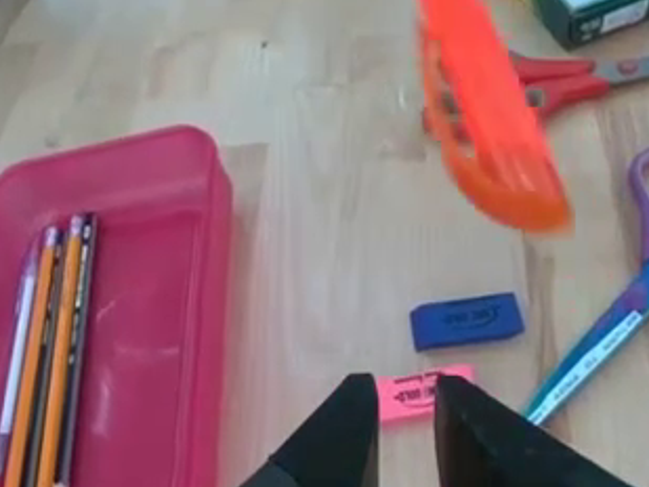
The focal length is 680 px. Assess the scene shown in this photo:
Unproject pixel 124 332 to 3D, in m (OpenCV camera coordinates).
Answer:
(-0.101, 0.045, 0.344)

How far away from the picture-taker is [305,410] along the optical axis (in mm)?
303

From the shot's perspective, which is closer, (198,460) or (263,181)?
(198,460)

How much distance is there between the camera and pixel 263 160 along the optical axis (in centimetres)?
40.3

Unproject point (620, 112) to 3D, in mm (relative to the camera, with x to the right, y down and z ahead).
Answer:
(163, -72, 374)

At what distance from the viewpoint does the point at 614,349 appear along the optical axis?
0.29 m

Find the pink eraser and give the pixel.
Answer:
[423,393]

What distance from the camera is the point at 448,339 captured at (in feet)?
1.00

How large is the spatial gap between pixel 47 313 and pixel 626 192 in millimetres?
302

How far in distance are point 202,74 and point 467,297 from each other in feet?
0.80

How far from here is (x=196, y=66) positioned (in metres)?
0.47

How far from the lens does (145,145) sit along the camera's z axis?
369mm

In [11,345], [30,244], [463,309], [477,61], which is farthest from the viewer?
[30,244]

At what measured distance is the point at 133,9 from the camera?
52.2cm

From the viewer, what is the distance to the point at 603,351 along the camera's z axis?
28.8cm

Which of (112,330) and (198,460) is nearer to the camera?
(198,460)

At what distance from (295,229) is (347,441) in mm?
290

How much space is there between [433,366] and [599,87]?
193 mm
